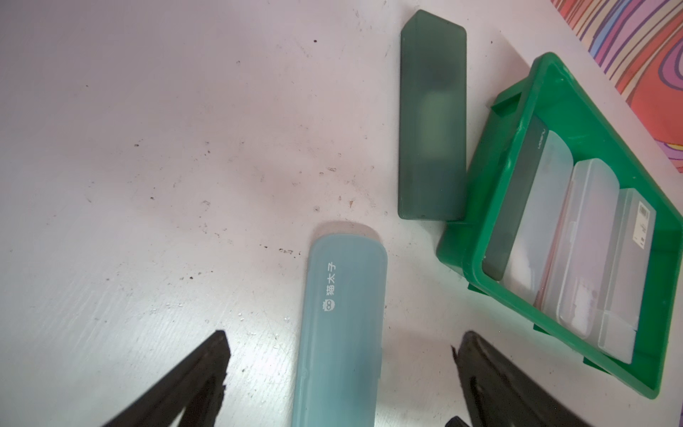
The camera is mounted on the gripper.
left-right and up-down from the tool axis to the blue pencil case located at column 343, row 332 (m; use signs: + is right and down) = 0.001, 0.094
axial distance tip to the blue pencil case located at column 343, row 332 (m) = 0.077
